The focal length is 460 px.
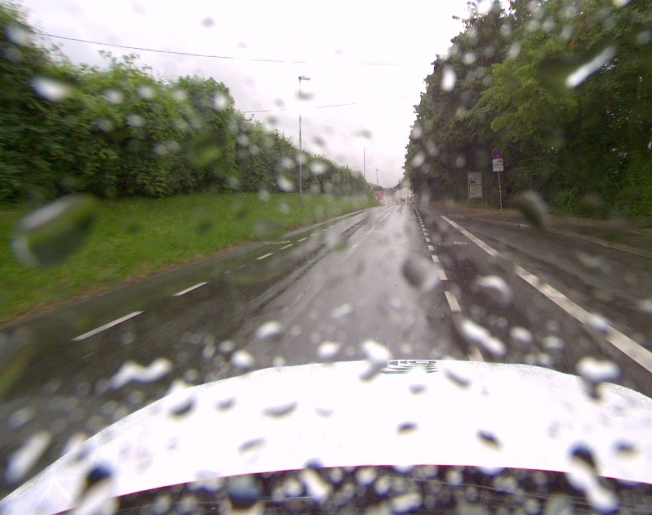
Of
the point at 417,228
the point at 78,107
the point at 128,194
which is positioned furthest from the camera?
the point at 417,228

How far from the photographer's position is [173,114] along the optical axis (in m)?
13.4

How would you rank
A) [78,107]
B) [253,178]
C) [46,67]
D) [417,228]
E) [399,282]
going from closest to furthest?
1. [399,282]
2. [46,67]
3. [78,107]
4. [417,228]
5. [253,178]

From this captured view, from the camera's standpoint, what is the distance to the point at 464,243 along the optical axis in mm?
12461

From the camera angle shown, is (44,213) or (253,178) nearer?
(44,213)

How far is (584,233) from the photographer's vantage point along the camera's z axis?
12505 mm

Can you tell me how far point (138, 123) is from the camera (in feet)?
39.8

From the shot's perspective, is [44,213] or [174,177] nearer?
[44,213]

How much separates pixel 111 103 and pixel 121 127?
74 centimetres

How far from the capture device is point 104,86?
40.8 ft

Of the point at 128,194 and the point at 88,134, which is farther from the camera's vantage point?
the point at 128,194

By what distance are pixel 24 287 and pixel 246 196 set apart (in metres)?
13.3

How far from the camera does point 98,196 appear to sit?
12.5 meters

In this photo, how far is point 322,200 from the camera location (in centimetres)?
3405

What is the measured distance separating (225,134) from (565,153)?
13.8m

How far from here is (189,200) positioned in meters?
16.0

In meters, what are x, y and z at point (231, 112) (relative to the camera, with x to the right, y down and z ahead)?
(-3.50, -5.47, 17.46)

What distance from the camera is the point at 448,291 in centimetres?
675

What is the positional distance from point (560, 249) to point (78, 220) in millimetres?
10661

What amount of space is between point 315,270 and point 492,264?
3.44 metres

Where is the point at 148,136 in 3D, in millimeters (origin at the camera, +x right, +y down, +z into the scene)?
(-4633, -3206, 12646)

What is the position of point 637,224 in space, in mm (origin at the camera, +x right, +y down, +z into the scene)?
(9604, -918, 12930)

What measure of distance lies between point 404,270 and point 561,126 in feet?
33.2
